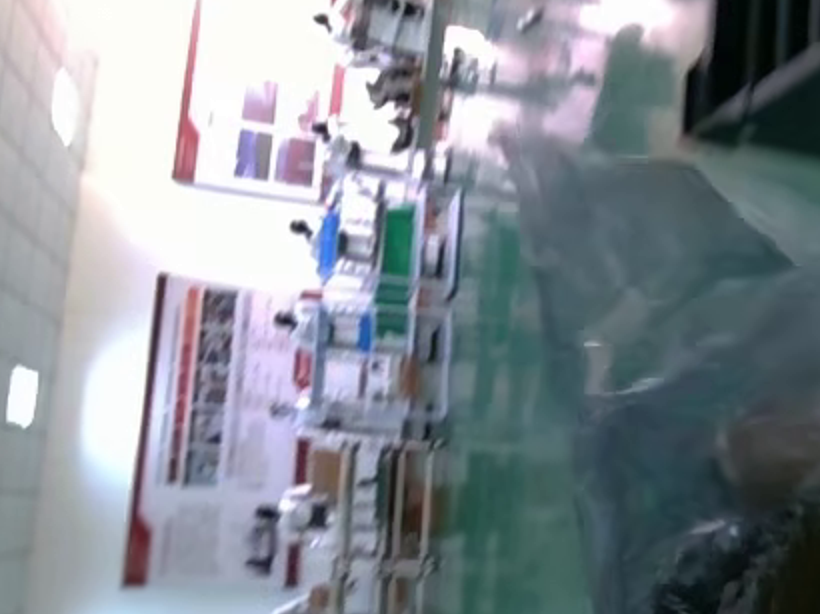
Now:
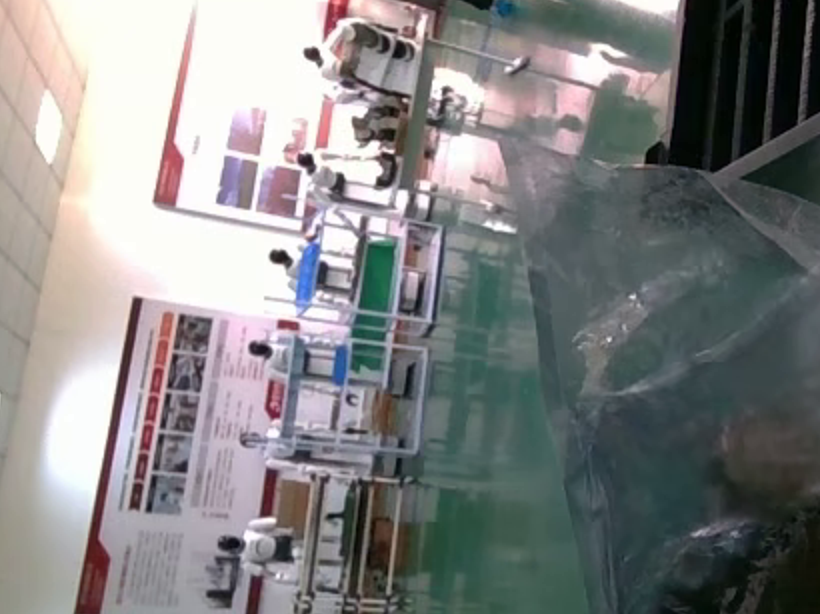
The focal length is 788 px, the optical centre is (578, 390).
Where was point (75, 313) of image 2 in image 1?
[102, 291]
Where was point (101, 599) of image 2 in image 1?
[145, 570]
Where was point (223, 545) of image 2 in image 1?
[260, 514]
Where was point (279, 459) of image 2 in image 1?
[309, 428]
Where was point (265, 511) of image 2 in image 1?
[299, 479]
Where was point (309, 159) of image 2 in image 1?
[323, 127]
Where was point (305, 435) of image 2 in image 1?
[334, 403]
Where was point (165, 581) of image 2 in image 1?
[206, 551]
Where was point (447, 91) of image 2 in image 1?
[458, 52]
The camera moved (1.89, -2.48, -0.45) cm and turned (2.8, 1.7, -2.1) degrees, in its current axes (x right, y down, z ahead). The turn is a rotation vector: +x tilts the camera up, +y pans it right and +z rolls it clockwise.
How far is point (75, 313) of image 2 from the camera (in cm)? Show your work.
In image 1: (102, 291)
Lens distortion: small
Without the rotation = (102, 291) rotated by (-2.8, -1.7, 2.1) degrees = (76, 310)
Shift in y = 310 - 313 = -3 px, too small to triangulate
Depth ≈ 598.7 cm
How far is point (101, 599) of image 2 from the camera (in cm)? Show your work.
In image 1: (145, 570)
Lens distortion: small
Without the rotation = (145, 570) rotated by (-2.8, -1.7, 2.1) degrees = (101, 598)
Shift in y = 598 - 599 = -1 px, too small to triangulate
Depth ≈ 594.0 cm
